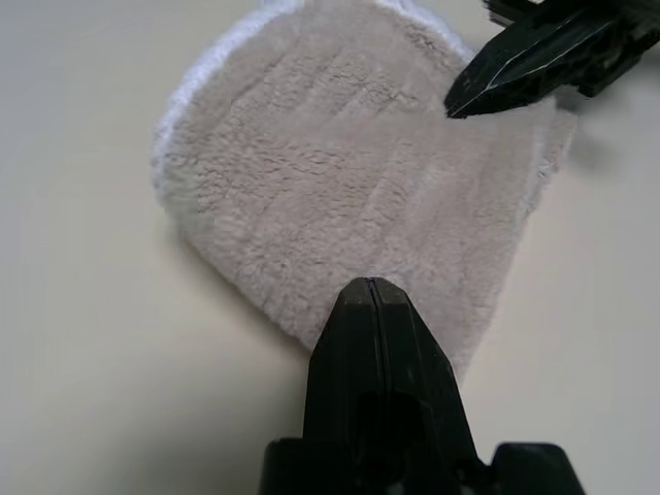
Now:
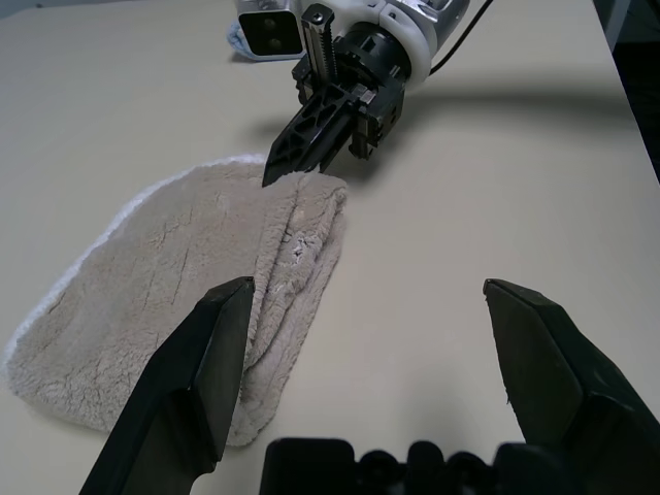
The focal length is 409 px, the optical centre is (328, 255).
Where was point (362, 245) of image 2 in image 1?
[565, 220]
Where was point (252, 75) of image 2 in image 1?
out of view
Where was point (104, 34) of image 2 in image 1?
out of view
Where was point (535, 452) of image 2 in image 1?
on the gripper
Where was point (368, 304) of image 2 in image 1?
[573, 310]
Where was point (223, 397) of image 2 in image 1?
on the gripper
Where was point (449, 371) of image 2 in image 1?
out of view
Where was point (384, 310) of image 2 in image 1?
[596, 326]
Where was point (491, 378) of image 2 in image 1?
out of view
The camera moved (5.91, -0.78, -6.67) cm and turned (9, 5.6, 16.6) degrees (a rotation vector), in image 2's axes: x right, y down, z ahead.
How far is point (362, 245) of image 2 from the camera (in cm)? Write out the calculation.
Same point in image 1: (565, 220)
Lens distortion: small
Corrected for the turn = (565, 220) rotated by (-9, -5.6, -16.6) degrees = (503, 227)
Shift in x = 503 - 362 = 141 px
Pixels from centre = 503 - 328 = 175 px
Depth = (focal length * move right - pixels from centre * move ahead) / shift = (409 * 5.91 - 175 * (-6.67)) / 141 = (2417.19 - (-1167.25)) / 141 = 3584.44 / 141 = 25.4 cm
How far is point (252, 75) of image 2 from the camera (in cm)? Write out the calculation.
Same point in image 1: out of view, so can't triangulate
Depth by eye ≈ 45.3 cm
